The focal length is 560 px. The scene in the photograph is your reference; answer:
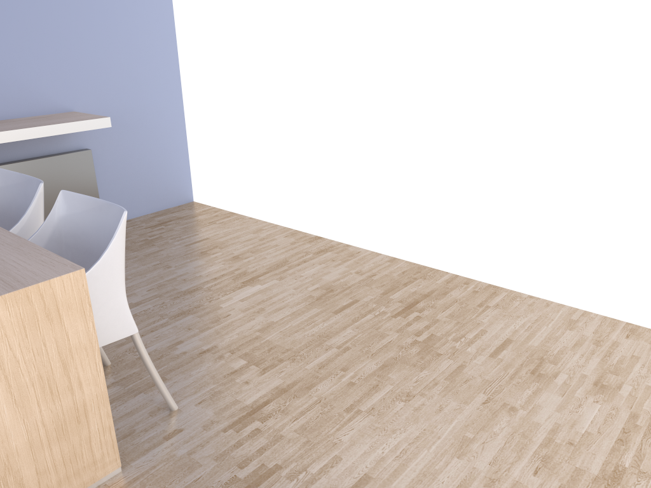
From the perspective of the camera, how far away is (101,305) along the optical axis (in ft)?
5.95

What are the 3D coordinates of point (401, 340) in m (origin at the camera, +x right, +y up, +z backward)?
(0.34, -0.44, -2.56)

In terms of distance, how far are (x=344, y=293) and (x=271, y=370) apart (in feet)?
2.60

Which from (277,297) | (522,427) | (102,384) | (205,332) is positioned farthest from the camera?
(277,297)

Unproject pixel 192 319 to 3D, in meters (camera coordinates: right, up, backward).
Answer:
(-0.66, -0.37, -2.78)

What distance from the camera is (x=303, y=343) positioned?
2.55 meters

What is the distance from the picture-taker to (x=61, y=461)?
5.42ft

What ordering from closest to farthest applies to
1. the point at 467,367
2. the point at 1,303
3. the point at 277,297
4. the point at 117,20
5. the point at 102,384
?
1. the point at 1,303
2. the point at 102,384
3. the point at 467,367
4. the point at 277,297
5. the point at 117,20

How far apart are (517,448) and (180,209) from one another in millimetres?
3319

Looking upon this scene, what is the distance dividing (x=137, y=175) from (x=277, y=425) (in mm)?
2813

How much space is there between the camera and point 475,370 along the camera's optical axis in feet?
7.63

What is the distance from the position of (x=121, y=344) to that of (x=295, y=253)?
1.31m

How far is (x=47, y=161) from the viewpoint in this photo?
3650 millimetres

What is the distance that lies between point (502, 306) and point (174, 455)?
1744 mm

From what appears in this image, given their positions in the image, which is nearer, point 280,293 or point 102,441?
point 102,441

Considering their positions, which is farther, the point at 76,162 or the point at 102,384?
the point at 76,162

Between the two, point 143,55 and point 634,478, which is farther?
point 143,55

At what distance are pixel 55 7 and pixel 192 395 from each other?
276 centimetres

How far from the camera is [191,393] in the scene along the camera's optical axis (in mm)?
2215

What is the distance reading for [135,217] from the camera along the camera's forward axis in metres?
4.33

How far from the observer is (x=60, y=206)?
209 cm

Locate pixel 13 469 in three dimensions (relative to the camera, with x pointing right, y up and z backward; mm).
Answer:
(-855, -617, -1543)

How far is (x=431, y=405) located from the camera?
2.12 m
